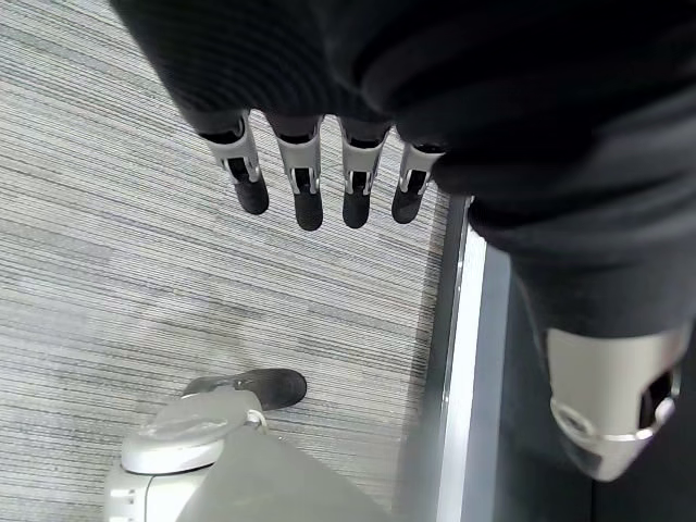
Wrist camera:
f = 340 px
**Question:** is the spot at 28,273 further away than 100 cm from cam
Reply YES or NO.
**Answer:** NO.

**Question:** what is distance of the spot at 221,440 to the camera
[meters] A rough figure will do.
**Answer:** 0.21 m.

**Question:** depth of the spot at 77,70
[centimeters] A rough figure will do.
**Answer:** 50 cm.

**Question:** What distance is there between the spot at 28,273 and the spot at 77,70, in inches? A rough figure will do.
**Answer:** 12 in.

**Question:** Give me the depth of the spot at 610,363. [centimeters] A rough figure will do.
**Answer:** 7 cm.

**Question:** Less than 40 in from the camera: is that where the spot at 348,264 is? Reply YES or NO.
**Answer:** YES.

